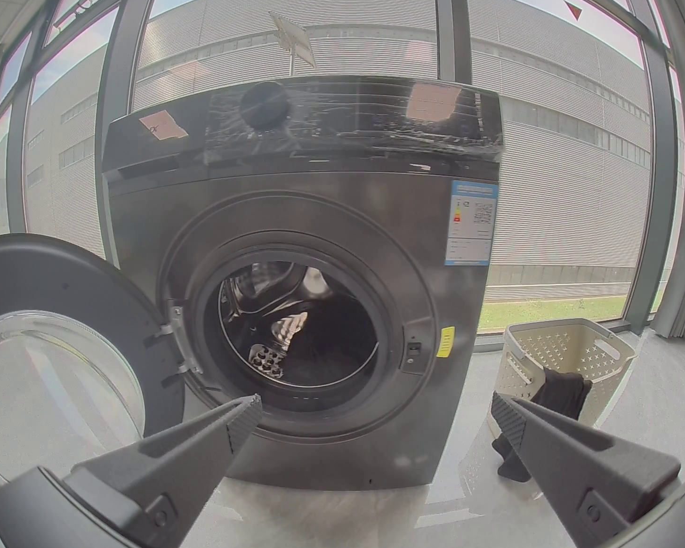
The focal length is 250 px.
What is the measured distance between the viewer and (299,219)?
30.6 cm

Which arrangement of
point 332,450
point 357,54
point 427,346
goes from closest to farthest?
point 427,346 < point 332,450 < point 357,54

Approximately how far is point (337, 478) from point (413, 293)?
49.3 centimetres

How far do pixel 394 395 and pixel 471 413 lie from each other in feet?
1.81

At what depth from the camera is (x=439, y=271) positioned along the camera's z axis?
0.31m

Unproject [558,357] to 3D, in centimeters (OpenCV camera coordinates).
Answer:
(73.1, 29.0, 62.1)

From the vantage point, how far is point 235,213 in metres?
0.31

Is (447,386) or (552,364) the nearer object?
(447,386)

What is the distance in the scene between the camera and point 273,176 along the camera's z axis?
283 millimetres

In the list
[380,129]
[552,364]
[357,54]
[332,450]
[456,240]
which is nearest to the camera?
[380,129]

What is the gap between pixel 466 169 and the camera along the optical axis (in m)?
0.26

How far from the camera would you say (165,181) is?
0.29 meters

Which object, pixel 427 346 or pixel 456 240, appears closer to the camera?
pixel 456 240

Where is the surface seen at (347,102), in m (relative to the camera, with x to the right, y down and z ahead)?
(0.001, -0.200, 0.250)

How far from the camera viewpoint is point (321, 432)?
425 millimetres

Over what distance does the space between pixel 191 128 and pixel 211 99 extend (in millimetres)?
45

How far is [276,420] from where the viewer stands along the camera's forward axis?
1.380 feet

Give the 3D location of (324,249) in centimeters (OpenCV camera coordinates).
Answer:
(-2.4, -3.2, 31.8)

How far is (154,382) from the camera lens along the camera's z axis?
32.0cm

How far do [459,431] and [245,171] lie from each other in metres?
0.88

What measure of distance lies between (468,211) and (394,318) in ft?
0.59

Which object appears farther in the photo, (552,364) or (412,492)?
(552,364)

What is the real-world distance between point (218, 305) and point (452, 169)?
433 millimetres
